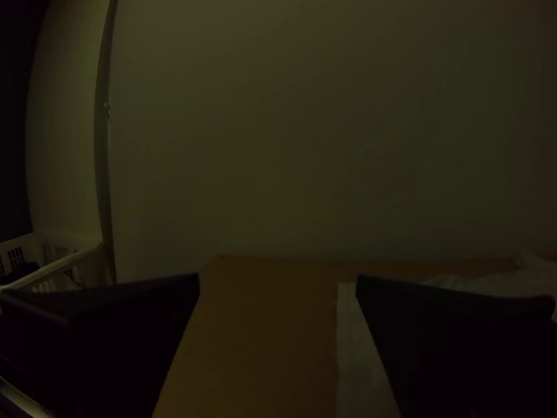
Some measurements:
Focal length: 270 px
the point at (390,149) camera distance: 522 mm
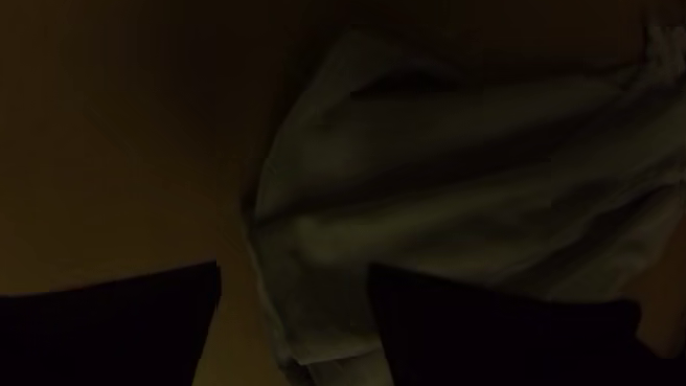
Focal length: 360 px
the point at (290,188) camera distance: 157 mm
